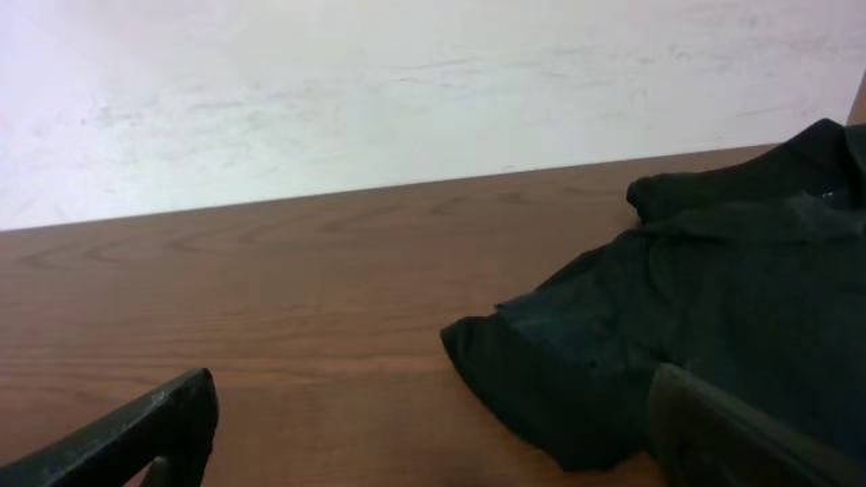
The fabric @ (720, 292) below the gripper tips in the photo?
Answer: No
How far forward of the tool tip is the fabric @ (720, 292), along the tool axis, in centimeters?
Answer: Around 17.5 cm
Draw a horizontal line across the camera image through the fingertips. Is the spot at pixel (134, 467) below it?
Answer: Yes
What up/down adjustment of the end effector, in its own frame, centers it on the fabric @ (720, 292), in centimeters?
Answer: Down 7.8 cm
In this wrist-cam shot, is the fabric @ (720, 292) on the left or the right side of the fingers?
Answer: Right
